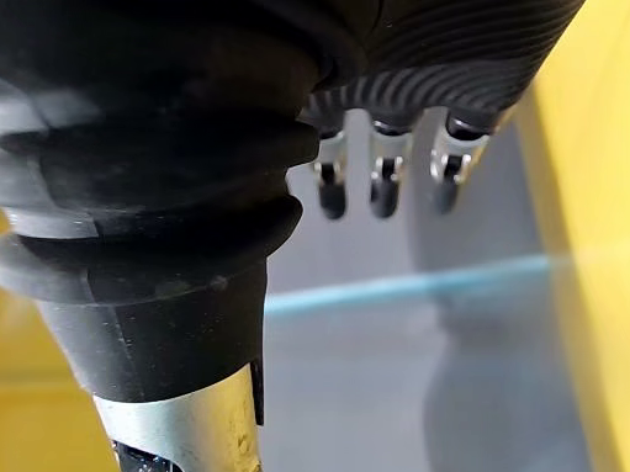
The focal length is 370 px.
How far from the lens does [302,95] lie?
0.066 m

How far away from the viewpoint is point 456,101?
100 millimetres

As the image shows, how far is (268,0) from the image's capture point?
50mm

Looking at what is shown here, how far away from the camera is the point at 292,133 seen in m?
0.065

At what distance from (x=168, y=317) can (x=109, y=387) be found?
0.066 ft

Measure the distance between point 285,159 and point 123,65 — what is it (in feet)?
0.087

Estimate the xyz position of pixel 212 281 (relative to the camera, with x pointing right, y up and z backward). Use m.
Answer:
(-0.017, -0.008, -0.061)

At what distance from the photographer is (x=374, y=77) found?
91 mm

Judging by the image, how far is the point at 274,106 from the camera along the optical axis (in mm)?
61

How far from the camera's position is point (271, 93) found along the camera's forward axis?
0.059 meters

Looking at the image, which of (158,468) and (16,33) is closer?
(16,33)

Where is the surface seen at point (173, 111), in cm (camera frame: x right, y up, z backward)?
(-1.9, 1.6, -5.1)

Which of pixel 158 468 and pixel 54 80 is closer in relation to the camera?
pixel 54 80

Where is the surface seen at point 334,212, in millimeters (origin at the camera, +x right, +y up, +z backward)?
(10, 11, -182)

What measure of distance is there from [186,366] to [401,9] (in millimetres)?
76

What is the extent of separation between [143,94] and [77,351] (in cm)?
4.7

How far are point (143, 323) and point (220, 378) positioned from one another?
20 mm

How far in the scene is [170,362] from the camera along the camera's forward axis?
0.068m

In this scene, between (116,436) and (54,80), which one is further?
(116,436)

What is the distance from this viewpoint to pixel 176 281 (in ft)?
0.192

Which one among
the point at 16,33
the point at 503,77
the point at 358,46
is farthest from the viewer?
the point at 503,77

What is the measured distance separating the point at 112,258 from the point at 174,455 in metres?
0.046

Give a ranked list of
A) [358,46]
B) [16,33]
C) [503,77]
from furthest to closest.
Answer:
[503,77] → [358,46] → [16,33]
